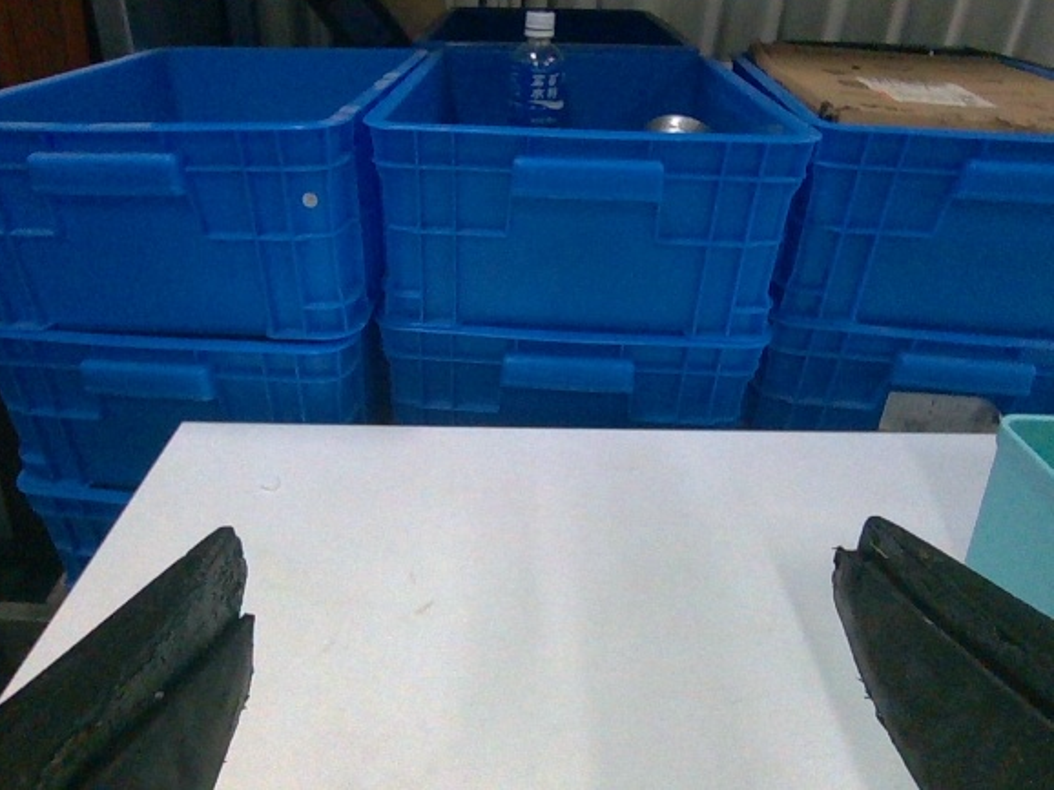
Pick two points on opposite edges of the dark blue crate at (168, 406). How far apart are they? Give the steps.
Real size ≈ 30.0 cm
Opposite edges: (6, 402), (368, 412)
Size in pixels = √((368 - 6)² + (412 - 402)²) = 362 px
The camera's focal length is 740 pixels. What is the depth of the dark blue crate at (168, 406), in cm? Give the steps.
Depth = focal length · real size / size in pixels = 740 · 30.0 / 362 = 61.3 cm
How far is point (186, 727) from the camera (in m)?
0.09
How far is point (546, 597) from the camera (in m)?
0.42
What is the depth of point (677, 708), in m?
0.36
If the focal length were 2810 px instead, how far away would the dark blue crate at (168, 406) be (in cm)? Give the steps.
Depth = focal length · real size / size in pixels = 2810 · 30.0 / 362 = 232.9 cm
